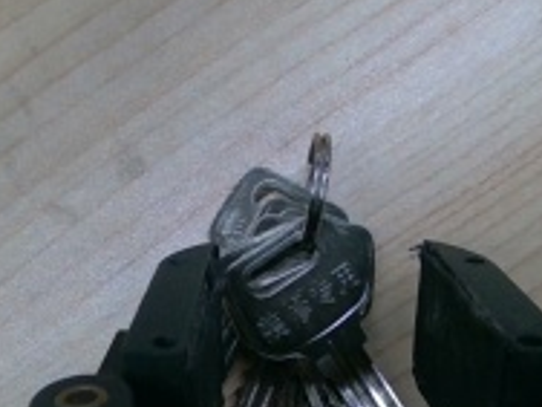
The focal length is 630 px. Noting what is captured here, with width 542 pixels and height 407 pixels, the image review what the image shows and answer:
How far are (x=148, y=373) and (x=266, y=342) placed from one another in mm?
28

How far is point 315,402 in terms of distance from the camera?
0.349 ft

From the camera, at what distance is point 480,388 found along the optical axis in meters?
0.076

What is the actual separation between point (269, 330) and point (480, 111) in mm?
61

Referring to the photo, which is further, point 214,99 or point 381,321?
point 214,99

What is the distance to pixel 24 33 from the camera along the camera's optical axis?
127mm

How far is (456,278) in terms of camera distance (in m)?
0.085

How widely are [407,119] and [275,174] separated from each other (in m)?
0.028

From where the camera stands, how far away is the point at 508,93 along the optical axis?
0.403ft

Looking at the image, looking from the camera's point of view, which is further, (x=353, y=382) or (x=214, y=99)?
(x=214, y=99)

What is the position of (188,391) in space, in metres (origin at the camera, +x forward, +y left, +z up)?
(0.071, 0.010, -0.022)

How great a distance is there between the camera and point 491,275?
85 millimetres

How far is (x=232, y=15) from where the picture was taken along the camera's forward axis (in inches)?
4.97

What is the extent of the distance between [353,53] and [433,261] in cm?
5.1

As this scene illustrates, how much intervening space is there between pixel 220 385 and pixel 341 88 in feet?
0.206

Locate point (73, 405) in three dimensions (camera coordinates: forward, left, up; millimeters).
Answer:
(67, 22, -22)

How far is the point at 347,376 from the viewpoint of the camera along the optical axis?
0.097m

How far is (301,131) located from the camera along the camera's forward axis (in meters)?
0.123

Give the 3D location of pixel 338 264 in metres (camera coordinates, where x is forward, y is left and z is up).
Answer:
(0.096, -0.010, -0.009)

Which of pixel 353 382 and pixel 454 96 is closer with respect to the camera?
pixel 353 382

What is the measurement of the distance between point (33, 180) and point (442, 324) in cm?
8.2
